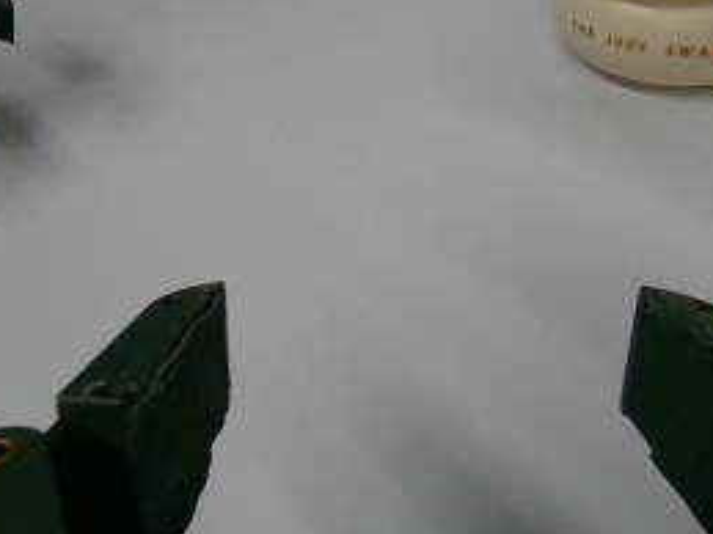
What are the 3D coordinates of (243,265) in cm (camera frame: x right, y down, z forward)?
(-4.0, 0.0, 21.6)

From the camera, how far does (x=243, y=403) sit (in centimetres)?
17.8

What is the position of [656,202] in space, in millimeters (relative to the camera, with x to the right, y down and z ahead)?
(89, -19, 176)

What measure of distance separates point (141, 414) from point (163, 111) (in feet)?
0.891

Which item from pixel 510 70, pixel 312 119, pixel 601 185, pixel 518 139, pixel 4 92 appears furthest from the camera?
pixel 4 92

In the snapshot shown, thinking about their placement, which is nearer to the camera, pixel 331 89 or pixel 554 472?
pixel 554 472

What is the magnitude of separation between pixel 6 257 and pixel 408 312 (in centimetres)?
19.5

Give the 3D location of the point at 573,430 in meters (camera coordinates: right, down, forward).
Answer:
(0.052, 0.039, 0.142)

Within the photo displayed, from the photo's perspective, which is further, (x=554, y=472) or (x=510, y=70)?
(x=510, y=70)

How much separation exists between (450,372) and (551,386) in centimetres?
2.7

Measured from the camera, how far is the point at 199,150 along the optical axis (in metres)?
0.274

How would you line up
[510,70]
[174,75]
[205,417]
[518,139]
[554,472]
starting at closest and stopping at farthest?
[205,417]
[554,472]
[518,139]
[510,70]
[174,75]

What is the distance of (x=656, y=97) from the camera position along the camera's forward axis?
20.4cm

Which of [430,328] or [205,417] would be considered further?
[430,328]

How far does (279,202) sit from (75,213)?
0.106 m

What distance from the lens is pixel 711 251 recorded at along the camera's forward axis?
0.525ft

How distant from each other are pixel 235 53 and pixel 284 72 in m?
0.047

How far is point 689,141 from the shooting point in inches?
7.35

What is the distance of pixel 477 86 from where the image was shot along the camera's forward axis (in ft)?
0.784

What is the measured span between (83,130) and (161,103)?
47mm

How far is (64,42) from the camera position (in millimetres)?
413

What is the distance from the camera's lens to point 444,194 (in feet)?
0.677

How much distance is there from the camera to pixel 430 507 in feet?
0.462
